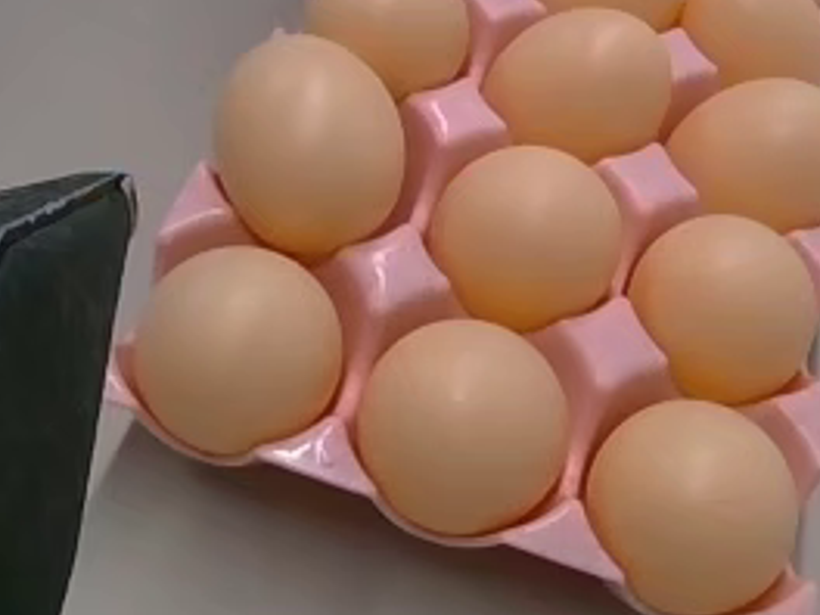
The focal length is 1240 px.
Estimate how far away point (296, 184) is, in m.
0.248
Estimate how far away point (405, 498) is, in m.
0.220
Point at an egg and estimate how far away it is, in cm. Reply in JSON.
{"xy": [464, 423], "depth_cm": 21.7}
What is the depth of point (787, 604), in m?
0.222
